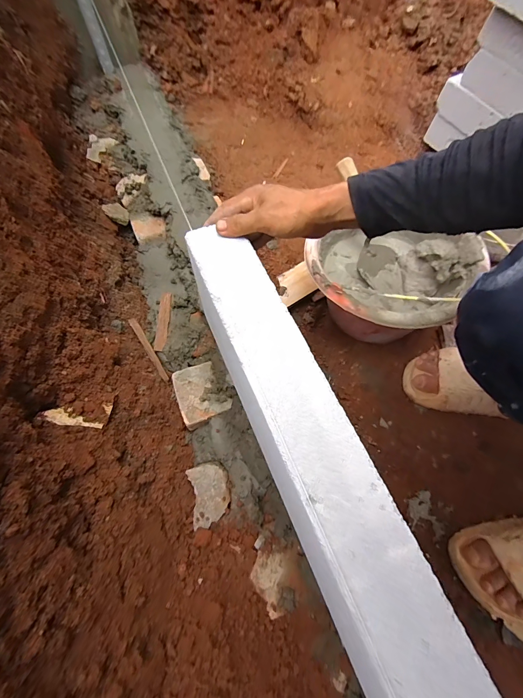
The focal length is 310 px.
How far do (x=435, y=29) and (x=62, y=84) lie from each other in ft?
3.67

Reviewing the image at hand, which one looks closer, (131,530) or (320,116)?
(131,530)

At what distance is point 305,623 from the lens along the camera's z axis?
1.346ft

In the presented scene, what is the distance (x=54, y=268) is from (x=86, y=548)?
376 mm

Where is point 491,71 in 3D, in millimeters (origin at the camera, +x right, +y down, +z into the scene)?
(541, -653, 736)

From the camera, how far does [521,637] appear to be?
1.446ft

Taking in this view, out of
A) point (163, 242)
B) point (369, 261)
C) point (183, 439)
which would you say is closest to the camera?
point (183, 439)

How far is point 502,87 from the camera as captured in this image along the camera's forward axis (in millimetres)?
733

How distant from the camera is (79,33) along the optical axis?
861 mm

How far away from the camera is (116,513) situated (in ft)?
1.34

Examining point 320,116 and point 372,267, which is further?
point 320,116

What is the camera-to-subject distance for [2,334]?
0.37m

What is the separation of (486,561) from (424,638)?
0.34 meters

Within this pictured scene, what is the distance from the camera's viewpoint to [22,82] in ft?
1.79

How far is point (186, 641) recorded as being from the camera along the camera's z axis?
0.38 meters

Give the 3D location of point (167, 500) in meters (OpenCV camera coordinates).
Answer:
(-0.144, 0.232, 0.478)

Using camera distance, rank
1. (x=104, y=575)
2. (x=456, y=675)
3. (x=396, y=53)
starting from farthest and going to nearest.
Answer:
1. (x=396, y=53)
2. (x=104, y=575)
3. (x=456, y=675)

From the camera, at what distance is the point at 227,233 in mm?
389

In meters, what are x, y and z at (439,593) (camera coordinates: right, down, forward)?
(0.137, 0.189, 0.242)

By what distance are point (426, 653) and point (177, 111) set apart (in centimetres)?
126.3

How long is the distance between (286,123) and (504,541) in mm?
1081

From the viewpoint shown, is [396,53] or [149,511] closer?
[149,511]

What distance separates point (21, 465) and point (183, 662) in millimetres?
296
